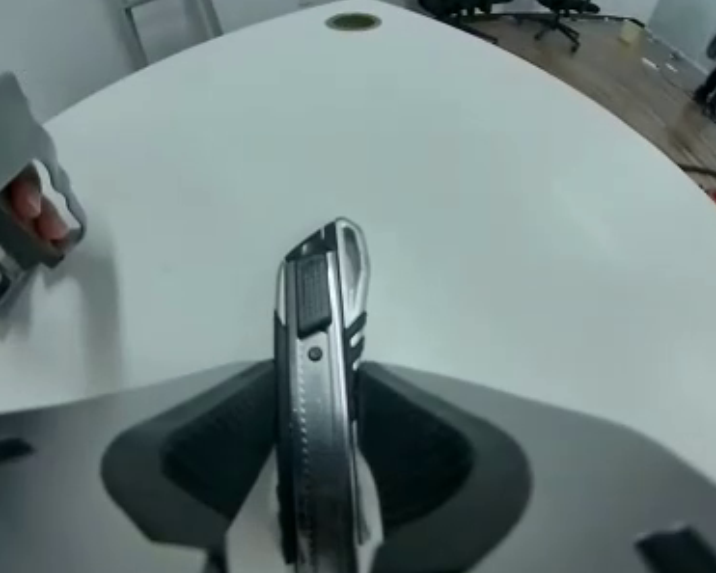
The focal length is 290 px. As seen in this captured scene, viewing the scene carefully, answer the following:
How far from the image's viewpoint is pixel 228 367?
13.9 cm

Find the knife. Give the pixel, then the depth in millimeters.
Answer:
[321,367], 107 millimeters

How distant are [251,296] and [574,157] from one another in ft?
0.904

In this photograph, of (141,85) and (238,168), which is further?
(141,85)

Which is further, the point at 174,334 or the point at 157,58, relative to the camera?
the point at 157,58

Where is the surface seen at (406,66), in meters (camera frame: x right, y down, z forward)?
(0.056, -0.216, 0.242)

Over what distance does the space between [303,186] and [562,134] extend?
240mm

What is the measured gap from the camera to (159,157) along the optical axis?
0.190 metres

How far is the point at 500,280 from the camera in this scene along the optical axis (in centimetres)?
16.5

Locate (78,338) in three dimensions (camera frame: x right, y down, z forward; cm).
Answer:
(-17.0, 4.3, 13.7)

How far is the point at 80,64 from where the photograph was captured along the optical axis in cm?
88.2

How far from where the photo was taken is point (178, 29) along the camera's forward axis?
3.463 feet

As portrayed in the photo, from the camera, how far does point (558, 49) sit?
1.949m

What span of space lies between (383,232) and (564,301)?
117mm

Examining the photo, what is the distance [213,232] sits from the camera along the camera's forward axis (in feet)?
0.552

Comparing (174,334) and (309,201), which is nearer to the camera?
(174,334)

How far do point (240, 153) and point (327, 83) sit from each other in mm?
112

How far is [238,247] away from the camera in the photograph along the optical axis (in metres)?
0.165
